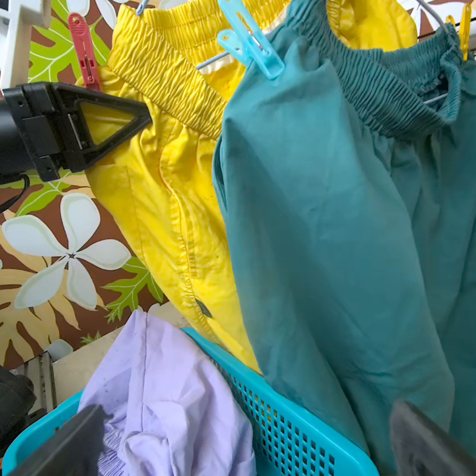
Query: If this image were rotated a full 360 degrees, on which side of the light blue clothespin located at (243, 41) would the red clothespin located at (79, 28) be, right or left?
(1) left
(2) right
Result: 1
Query: Cropping away the half of the image without the red clothespin located at (79, 28), which half would be kept, right or left?
(1) right
(2) left
Result: 2
